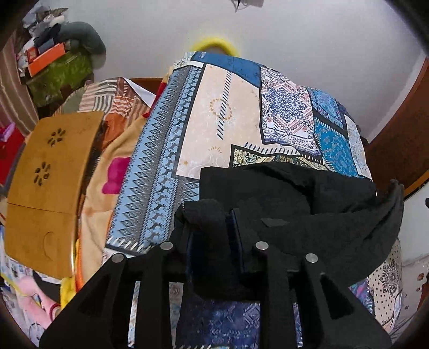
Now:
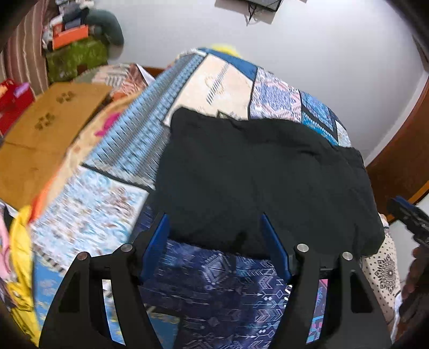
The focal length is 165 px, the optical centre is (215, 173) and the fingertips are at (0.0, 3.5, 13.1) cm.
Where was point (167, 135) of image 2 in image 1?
[184, 189]
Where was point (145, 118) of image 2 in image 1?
[155, 172]
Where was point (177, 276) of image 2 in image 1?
[224, 323]
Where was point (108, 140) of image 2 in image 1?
[123, 209]
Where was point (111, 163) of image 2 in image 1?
[137, 240]
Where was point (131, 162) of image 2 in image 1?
[157, 234]
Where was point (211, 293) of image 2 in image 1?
[251, 328]
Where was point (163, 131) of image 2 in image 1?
[178, 185]
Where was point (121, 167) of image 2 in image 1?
[149, 242]
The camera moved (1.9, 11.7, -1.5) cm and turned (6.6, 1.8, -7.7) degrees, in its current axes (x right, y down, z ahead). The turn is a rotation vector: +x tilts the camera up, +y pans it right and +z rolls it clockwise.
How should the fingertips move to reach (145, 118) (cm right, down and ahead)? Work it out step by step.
In image 1: (155, 172)
Lens distortion: too large to triangulate
Estimated depth ≈ 27.8 cm
Right of the camera ≈ -13.1 cm
Down from the camera ≈ -10.4 cm
Offset = (right, down, depth) - fingertips = (-13.1, -10.4, 27.8) - (0.0, 3.5, 13.1) = (-13.1, -13.9, 14.7) cm
Between the fingers? no
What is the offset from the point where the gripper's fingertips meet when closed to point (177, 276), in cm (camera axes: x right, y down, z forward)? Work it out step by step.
In image 1: (224, 323)
Lens distortion: too large to triangulate
Estimated depth ≈ 14.8 cm
Right of the camera ≈ -4.0 cm
Down from the camera ≈ 10.9 cm
Offset = (right, down, depth) - fingertips = (-4.0, 10.9, 14.8) - (0.0, 3.5, 13.1) = (-4.0, 7.4, 1.7) cm
Between the fingers? no
